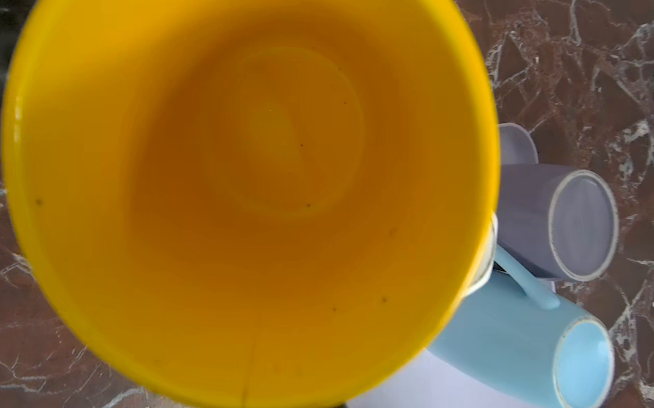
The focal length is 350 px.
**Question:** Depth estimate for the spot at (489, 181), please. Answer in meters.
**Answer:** 0.060

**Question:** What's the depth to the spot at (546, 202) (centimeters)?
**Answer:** 26.3

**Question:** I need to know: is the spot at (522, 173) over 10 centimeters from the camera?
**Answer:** yes

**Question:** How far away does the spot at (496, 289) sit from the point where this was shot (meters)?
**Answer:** 0.275

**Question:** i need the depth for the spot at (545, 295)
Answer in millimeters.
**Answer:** 253

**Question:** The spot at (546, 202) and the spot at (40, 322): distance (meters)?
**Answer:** 0.339

